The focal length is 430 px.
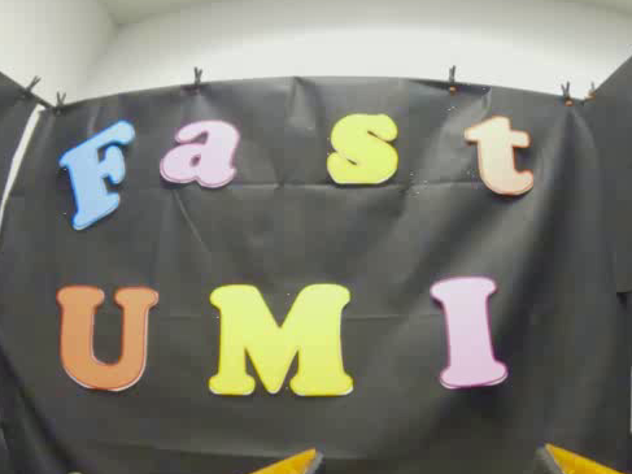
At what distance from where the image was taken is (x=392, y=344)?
931 millimetres

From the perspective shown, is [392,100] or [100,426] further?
[392,100]

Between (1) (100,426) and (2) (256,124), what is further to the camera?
(2) (256,124)

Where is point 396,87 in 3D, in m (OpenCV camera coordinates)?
(0.215, -0.516, 1.171)

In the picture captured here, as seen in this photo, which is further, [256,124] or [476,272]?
[256,124]

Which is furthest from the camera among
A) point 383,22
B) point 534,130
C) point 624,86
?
point 383,22

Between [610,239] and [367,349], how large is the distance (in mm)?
713

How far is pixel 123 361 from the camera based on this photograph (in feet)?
3.116

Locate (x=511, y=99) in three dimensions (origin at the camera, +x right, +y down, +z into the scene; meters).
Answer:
(0.571, -0.508, 1.130)

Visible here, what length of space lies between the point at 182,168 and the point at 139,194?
0.142m

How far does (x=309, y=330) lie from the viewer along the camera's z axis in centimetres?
97.0

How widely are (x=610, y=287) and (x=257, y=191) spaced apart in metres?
0.961

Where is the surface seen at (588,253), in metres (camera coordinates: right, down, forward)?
(0.689, 0.031, 0.904)

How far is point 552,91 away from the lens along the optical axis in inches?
45.11

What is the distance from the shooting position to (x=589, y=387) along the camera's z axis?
0.780 m

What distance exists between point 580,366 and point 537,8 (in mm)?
1950

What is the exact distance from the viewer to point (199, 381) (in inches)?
37.34

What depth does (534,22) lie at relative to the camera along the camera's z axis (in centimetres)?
155.3

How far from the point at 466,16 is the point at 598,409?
70.66 inches

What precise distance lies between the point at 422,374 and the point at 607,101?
101.2cm

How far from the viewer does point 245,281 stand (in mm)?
1026

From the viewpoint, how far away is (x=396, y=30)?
1.485 m

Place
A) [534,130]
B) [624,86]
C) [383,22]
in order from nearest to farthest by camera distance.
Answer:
[624,86]
[534,130]
[383,22]
